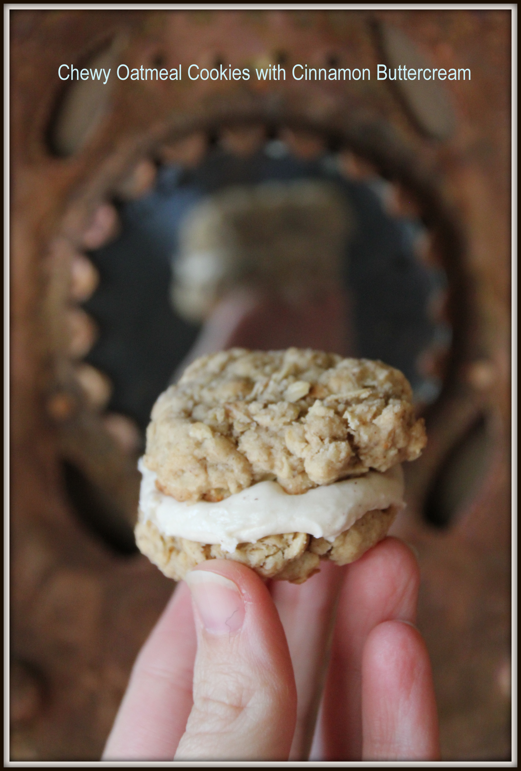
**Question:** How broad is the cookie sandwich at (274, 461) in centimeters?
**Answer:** 5.7 centimeters

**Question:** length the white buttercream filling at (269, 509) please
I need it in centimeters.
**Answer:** 4.9 centimeters

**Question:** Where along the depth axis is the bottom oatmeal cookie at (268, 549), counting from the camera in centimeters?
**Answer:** 14.9 centimeters

